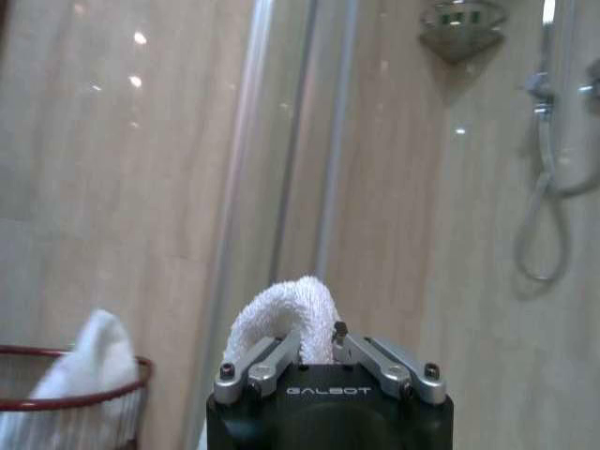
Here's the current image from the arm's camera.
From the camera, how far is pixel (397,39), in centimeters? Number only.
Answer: 115.4
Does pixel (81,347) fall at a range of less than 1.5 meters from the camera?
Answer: yep
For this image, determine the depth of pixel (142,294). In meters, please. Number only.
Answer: 0.769
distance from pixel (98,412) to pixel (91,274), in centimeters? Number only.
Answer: 28.4
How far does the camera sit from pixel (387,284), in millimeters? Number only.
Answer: 1111
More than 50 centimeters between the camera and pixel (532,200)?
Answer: yep
